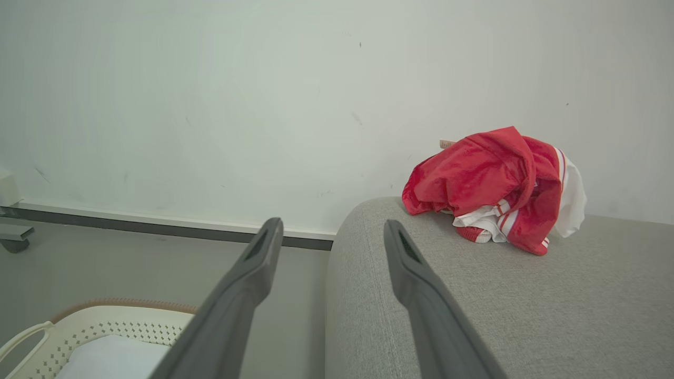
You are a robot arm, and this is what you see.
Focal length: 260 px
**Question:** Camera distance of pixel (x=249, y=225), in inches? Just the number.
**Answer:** 32.2

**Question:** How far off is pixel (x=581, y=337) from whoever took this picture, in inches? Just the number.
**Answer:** 8.8

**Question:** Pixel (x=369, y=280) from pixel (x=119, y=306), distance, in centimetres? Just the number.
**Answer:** 44.9

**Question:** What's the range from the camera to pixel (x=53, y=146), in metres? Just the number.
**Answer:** 0.680

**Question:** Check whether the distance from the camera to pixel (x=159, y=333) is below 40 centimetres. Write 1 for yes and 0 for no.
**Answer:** 0

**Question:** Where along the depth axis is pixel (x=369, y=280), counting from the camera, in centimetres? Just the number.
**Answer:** 33.2

